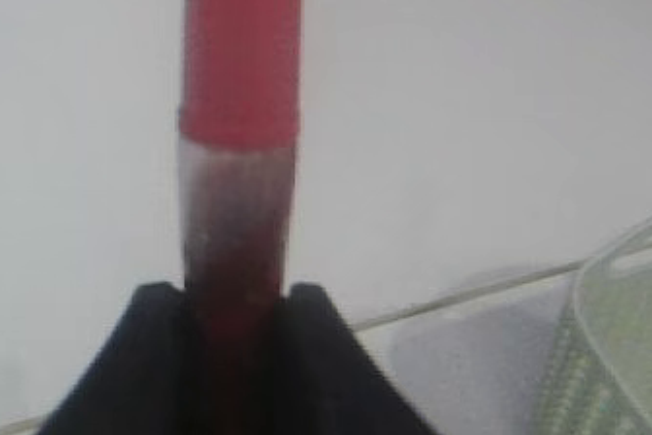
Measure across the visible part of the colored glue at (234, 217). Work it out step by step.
Actual span ~ 1.1 cm
Opposite edges: (182, 216), (287, 220)
Span in the image = sqrt((287 - 182)**2 + (220 - 216)**2) = 105 px
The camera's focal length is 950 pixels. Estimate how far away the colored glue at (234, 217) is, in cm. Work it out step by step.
Depth = focal length * actual span / span in the image = 950 * 1.1 / 105 = 10.0 cm
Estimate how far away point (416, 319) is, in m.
0.41
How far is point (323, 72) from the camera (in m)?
0.55
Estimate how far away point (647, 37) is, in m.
0.63
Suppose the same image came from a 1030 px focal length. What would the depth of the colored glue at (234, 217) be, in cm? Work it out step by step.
Depth = focal length * actual span / span in the image = 1030 * 1.1 / 105 = 10.8 cm
